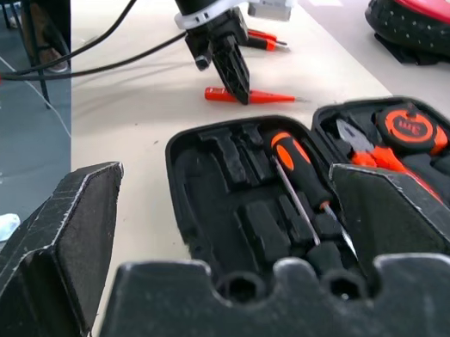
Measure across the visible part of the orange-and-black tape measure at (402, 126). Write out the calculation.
Physical size ≈ 6.4 cm
Endpoints: (382, 111), (437, 152)
Apparent size = √((437 - 382)² + (152 - 111)²) = 69 px
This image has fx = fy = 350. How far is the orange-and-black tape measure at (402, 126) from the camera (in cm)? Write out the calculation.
Distance from the camera = focal length · physical size / apparent size = 350 · 6.4 / 69 = 32.5 cm
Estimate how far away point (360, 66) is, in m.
0.468
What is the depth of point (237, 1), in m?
0.317
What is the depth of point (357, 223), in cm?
8.9
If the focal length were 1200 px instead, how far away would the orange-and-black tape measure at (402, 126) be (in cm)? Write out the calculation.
Distance from the camera = focal length · physical size / apparent size = 1200 · 6.4 / 69 = 111.3 cm
